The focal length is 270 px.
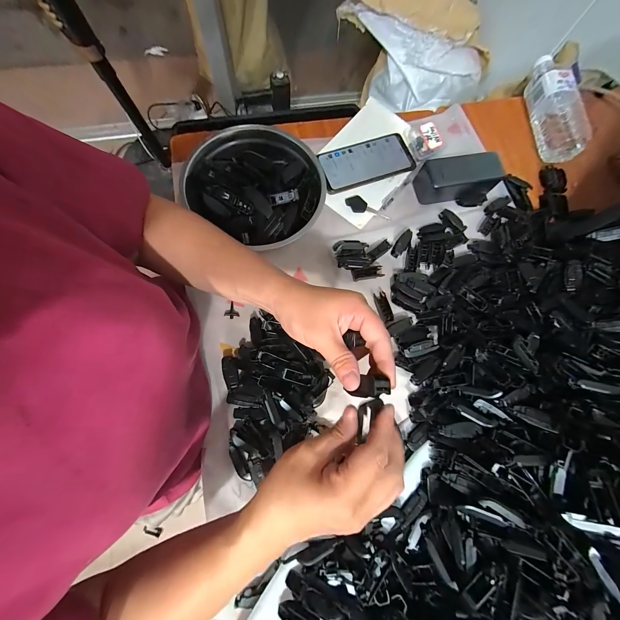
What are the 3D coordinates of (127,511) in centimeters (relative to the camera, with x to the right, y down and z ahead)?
(-13.0, 14.5, 19.0)

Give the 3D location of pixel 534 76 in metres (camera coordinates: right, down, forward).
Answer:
(0.423, -0.441, 0.501)

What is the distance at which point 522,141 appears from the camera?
1.724 ft

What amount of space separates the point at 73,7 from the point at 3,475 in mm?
907

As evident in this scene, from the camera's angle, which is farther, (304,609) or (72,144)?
(304,609)

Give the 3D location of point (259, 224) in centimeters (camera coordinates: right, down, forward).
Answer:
(-7.1, -12.0, 37.3)

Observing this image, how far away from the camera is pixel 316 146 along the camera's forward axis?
0.482 metres

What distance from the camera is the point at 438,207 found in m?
0.459

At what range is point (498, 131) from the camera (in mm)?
511

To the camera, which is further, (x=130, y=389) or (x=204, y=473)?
(x=204, y=473)

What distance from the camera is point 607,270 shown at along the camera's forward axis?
363mm

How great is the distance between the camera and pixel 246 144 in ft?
1.355

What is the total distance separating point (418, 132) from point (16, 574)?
653mm

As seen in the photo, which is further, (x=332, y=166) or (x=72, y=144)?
(x=332, y=166)

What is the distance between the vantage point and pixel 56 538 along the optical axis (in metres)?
0.150

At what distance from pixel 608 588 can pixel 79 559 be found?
43.5 cm

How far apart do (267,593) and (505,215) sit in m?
0.626

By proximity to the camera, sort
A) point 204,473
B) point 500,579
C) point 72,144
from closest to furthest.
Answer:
point 72,144 < point 500,579 < point 204,473

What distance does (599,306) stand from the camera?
0.358 m

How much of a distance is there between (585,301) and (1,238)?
59.2cm

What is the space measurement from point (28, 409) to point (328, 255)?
367 mm

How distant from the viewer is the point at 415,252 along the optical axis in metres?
0.429

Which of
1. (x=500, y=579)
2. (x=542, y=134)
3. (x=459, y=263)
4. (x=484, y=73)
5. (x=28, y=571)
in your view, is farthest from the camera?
(x=484, y=73)
